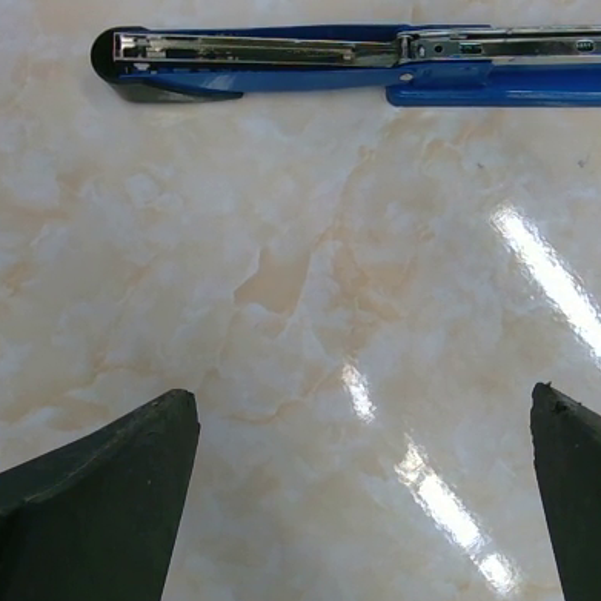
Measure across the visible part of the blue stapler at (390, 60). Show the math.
Real size ≈ 3.5 cm
Edge pixels: (390, 24), (390, 101)
Size in pixels = 101 - 24 = 77 px
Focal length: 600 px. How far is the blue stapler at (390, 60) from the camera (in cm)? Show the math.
Distance from the camera = focal length * real size / size in pixels = 600 * 3.5 / 77 = 27.3 cm
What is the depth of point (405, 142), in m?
0.304
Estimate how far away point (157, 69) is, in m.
0.272
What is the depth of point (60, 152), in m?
0.291
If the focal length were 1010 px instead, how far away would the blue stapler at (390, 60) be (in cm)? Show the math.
Distance from the camera = focal length * real size / size in pixels = 1010 * 3.5 / 77 = 45.9 cm
